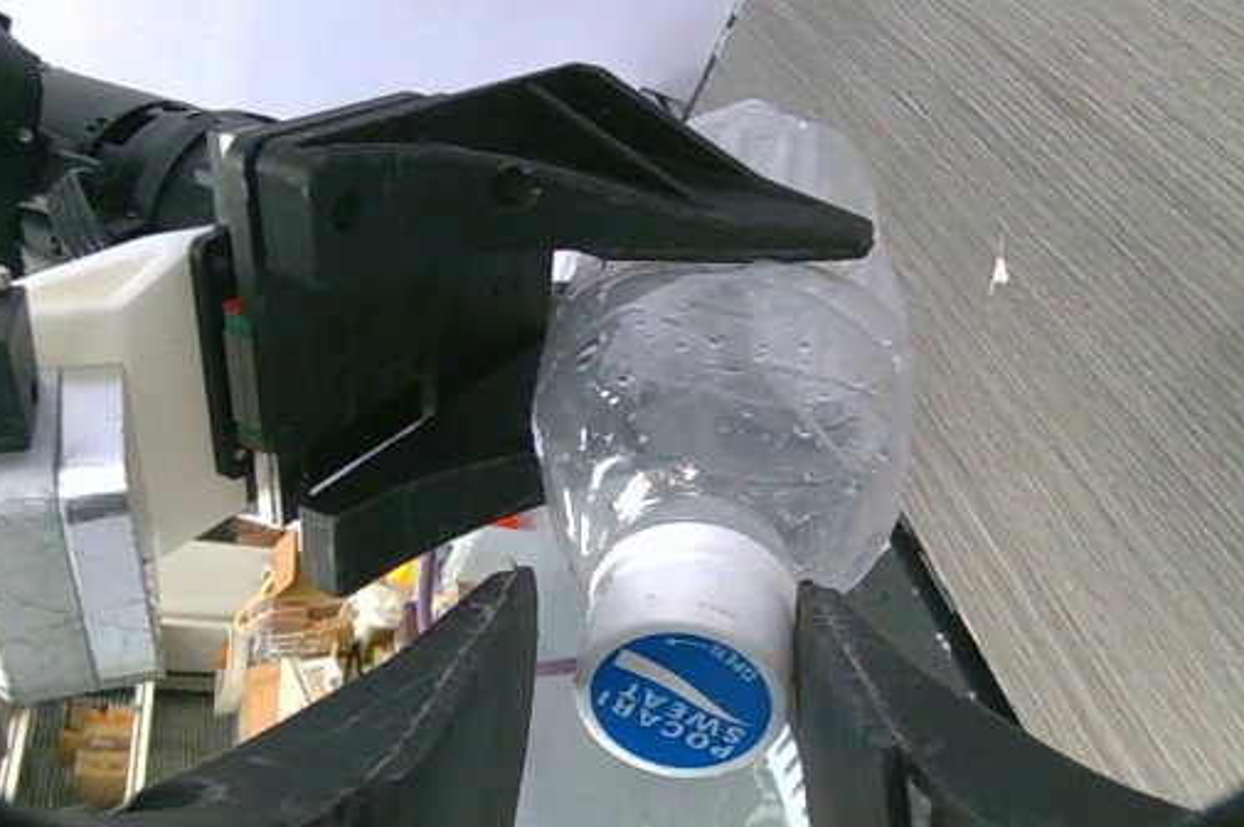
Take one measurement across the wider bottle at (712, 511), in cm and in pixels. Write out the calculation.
Real size: about 5.9 cm
Opposite edges: (560, 525), (899, 494)
Size in pixels = sqrt((899 - 560)^2 + (525 - 494)^2) = 340 px
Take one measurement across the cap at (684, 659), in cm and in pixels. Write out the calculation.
Real size: about 3.4 cm
Opposite edges: (679, 776), (692, 523)
Size in pixels = sqrt((692 - 679)^2 + (776 - 523)^2) = 253 px
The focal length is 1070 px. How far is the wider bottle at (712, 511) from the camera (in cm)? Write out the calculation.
Depth = focal length * real size / size in pixels = 1070 * 5.9 / 340 = 18.6 cm
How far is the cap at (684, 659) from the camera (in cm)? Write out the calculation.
Depth = focal length * real size / size in pixels = 1070 * 3.4 / 253 = 14.4 cm
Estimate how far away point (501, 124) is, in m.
0.215
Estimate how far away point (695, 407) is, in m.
0.176
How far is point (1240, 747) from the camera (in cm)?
30.6
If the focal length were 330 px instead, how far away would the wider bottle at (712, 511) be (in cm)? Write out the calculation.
Depth = focal length * real size / size in pixels = 330 * 5.9 / 340 = 5.7 cm
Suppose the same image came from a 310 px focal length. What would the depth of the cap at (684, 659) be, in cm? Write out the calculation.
Depth = focal length * real size / size in pixels = 310 * 3.4 / 253 = 4.2 cm
